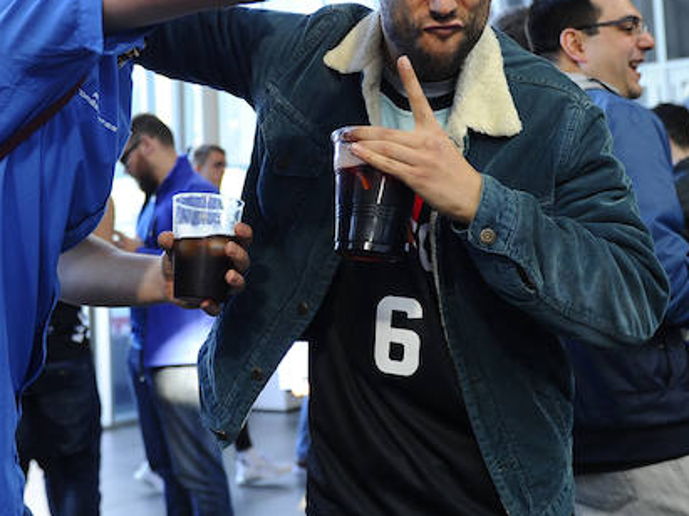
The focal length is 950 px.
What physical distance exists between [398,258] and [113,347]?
7346 millimetres

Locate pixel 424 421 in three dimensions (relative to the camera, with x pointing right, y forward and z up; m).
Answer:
(0.12, 1.41, -0.24)

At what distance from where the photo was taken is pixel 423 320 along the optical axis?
4.59ft

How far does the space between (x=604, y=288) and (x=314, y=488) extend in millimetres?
591

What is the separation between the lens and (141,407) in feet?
13.6

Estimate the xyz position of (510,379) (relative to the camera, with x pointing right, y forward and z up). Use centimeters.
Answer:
(24, 138, -18)

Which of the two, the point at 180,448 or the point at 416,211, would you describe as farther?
the point at 180,448

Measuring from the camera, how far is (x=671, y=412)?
1.89 metres

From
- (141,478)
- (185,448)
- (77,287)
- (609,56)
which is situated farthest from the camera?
(141,478)

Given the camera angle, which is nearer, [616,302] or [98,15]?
[98,15]

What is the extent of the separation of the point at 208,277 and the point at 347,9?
537 millimetres

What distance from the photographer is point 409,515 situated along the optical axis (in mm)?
1388

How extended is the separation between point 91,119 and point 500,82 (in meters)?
0.59

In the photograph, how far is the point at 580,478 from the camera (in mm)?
1968

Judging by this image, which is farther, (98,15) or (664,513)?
(664,513)

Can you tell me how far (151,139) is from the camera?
4.01 metres

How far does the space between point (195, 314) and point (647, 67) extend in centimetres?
739

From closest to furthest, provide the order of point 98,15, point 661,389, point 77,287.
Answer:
point 98,15
point 77,287
point 661,389

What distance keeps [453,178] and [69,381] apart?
2.69 m

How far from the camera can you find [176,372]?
12.4 ft

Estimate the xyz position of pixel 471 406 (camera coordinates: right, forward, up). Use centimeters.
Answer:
(18, 136, -21)

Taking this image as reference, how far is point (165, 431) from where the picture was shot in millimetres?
3840

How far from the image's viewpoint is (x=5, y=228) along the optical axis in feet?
3.64
